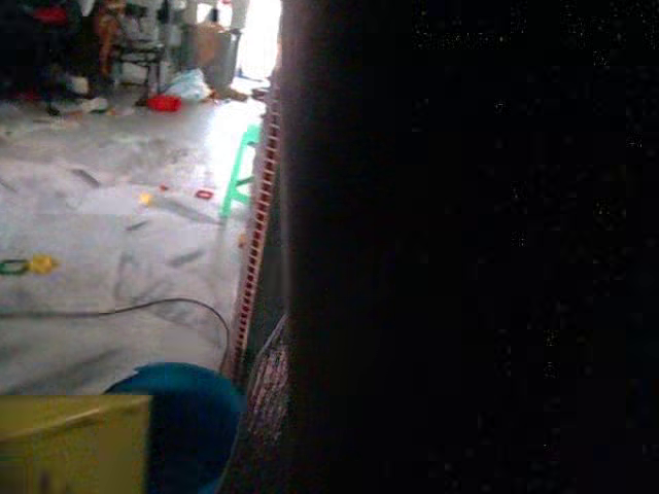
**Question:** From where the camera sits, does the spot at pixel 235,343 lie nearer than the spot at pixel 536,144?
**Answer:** No.

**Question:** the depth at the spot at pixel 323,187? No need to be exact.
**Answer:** Approximately 5 centimetres.

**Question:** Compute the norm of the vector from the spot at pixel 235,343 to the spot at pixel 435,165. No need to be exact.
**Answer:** Approximately 86 centimetres.

